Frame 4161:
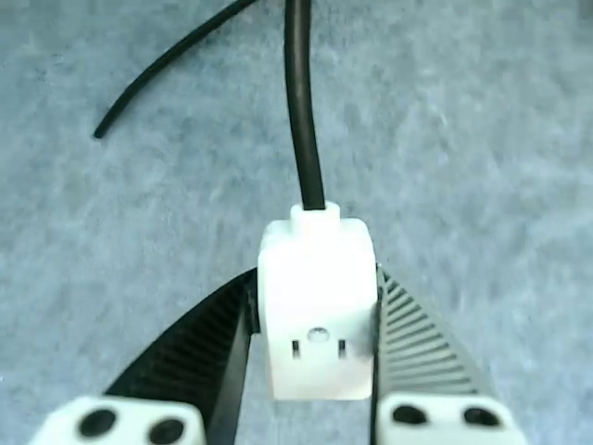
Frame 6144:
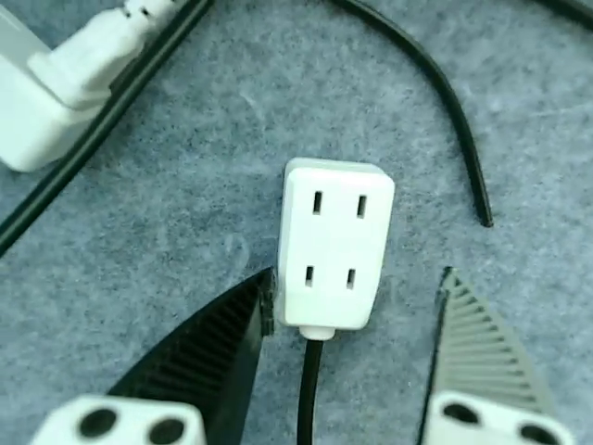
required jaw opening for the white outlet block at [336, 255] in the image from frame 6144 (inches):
1.2
